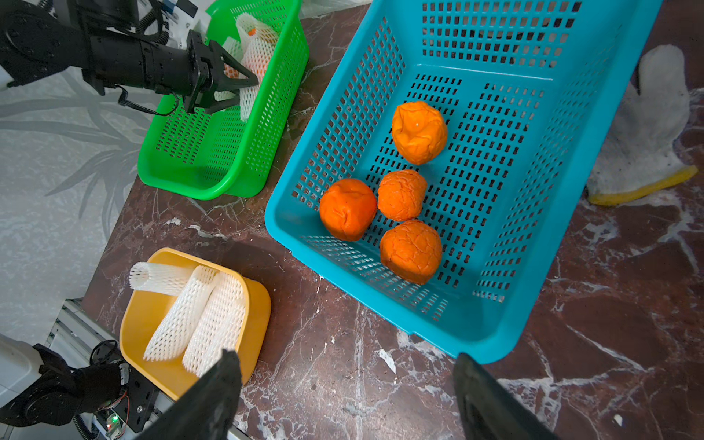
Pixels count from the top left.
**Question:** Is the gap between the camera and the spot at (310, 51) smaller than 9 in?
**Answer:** no

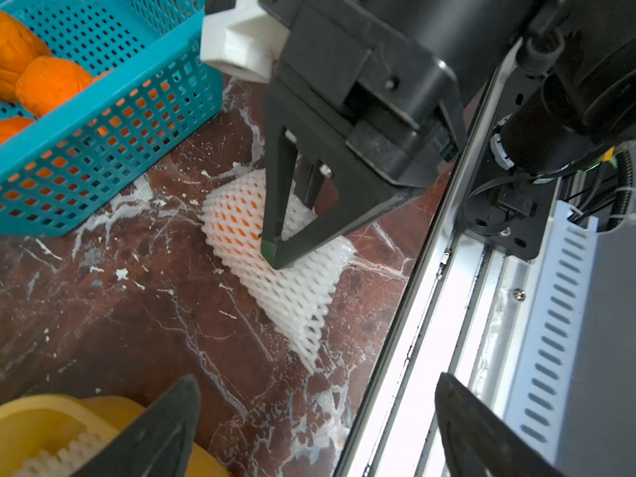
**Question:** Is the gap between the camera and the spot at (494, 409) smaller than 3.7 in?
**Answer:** no

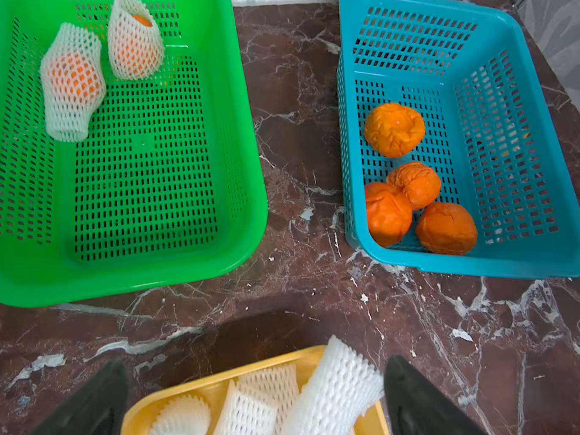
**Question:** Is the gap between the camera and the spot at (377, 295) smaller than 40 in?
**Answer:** yes

